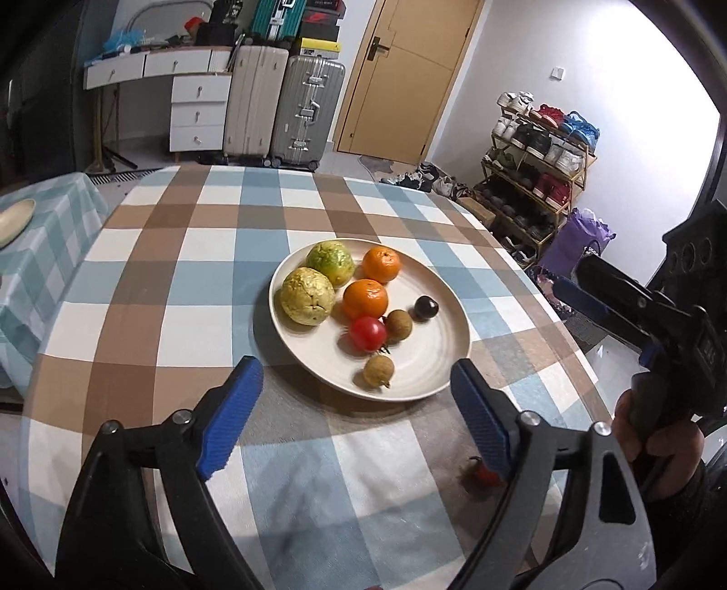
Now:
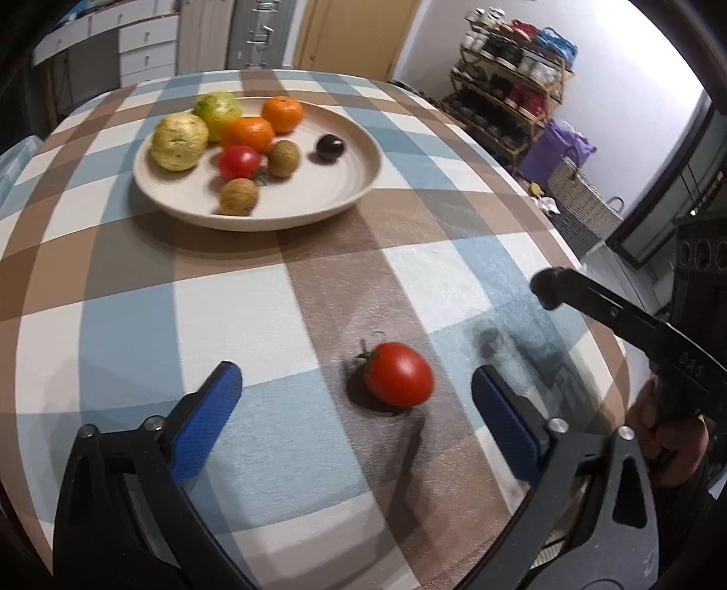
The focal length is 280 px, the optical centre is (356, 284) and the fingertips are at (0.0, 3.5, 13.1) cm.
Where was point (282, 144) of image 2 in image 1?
[398, 313]
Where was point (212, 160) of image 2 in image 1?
[335, 315]
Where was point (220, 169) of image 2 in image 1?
[348, 331]
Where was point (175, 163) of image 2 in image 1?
[309, 322]
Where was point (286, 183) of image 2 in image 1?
[399, 346]
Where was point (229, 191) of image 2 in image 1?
[377, 370]
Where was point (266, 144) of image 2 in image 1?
[385, 311]
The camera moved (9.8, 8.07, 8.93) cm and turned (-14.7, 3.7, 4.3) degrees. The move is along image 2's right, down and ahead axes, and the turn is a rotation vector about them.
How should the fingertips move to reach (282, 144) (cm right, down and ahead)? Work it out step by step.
In image 1: (398, 313)
Lens distortion: too large to triangulate
Depth ≈ 23.0 cm
Right of the camera ≈ -6.9 cm
Down from the camera ≈ -13.1 cm
From the fingertips = (right, down, depth) − fingertips = (-6.9, -13.1, 23.0) − (0.0, 3.5, 13.1) = (-6.9, -16.6, 9.9) cm
Between the fingers? no
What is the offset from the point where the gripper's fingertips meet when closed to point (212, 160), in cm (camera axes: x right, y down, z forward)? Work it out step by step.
In image 1: (335, 315)
Lens distortion: too large to triangulate
Depth ≈ 24.1 cm
Right of the camera ≈ -14.9 cm
Down from the camera ≈ -12.8 cm
From the fingertips = (right, down, depth) − fingertips = (-14.9, -12.8, 24.1) − (0.0, 3.5, 13.1) = (-14.9, -16.3, 11.0) cm
Between the fingers? no
